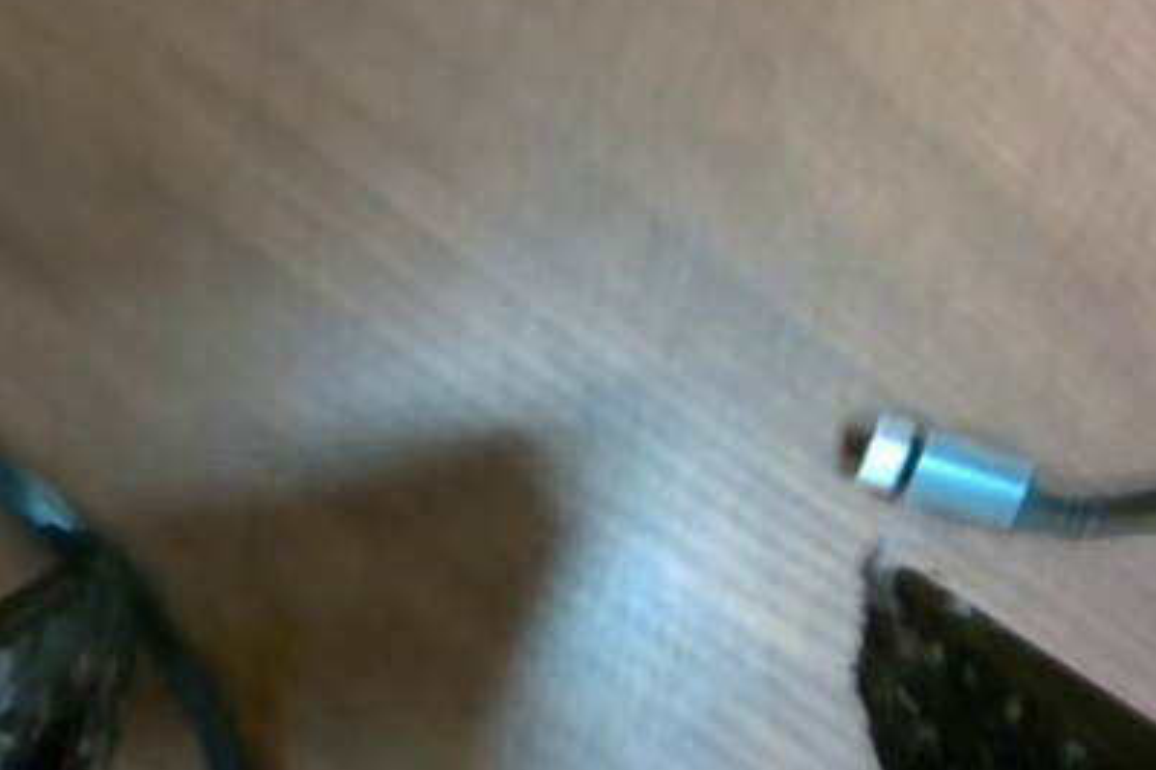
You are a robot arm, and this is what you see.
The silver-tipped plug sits 0.16m from the camera.
